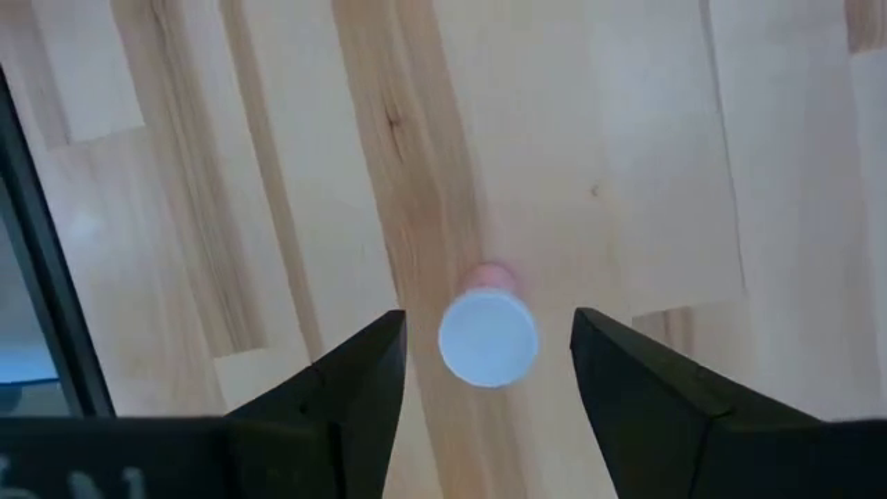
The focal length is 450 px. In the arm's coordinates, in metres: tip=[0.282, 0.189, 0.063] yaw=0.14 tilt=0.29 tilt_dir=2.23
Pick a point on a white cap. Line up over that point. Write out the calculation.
White cap: at (488, 338)
Where the gripper would land: (494, 321)
Gap right in the image ~ -0.002 m
Gap up in the image ~ -0.005 m
Image right, in the arm's axes = (cos(yaw), sin(yaw)) = (cos(0.14), sin(0.14)) = (0.990, 0.140)
Image up, in the arm's axes = (-sin(yaw), cos(yaw)) = (-0.140, 0.990)
Move = gap right * image right + gap up * image up = -0.002 * (0.990, 0.140) + (-0.005) * (-0.140, 0.990) = (-0.001, -0.005) m
Goal = tip + move = (0.282, 0.189) + (-0.001, -0.005) = (0.281, 0.184) m
Distance to move = sqrt((-0.001)**2 + (-0.005)**2) = 0.005 m
Lined up to begin with (within 0.02 m)? 0.005 < 0.02, so yes
